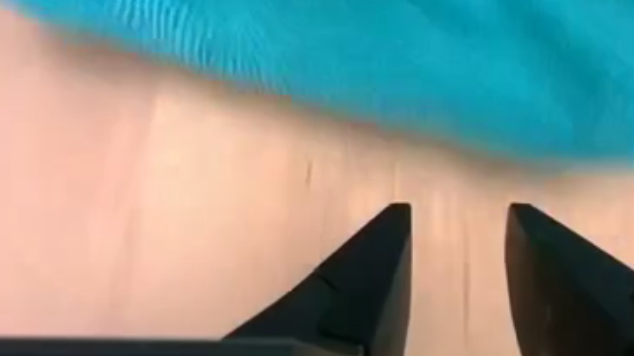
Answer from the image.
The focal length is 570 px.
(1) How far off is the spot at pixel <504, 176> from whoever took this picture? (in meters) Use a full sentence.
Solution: Looking through the camera, the spot at pixel <504, 176> is about 0.134m away.
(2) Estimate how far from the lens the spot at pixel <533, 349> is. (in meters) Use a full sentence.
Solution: From where the picture was taken, the spot at pixel <533, 349> is about 0.086m away.
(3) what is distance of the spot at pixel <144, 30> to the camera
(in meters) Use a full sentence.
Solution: Measured from the camera, the spot at pixel <144, 30> is 0.130m away.
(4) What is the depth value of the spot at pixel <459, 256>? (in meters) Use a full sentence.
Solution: The photo places the spot at pixel <459, 256> at a depth of 0.130m.
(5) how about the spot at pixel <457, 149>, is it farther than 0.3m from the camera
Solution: no
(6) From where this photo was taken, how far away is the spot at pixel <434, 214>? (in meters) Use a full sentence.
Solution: Seen from the camera, the spot at pixel <434, 214> lies at a depth of 0.132m.
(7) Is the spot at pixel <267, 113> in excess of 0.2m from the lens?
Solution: no
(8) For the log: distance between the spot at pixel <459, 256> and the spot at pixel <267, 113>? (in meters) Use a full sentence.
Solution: The estimated distance from the spot at pixel <267, 113> to the spot at pixel <459, 256> is 0.057m.
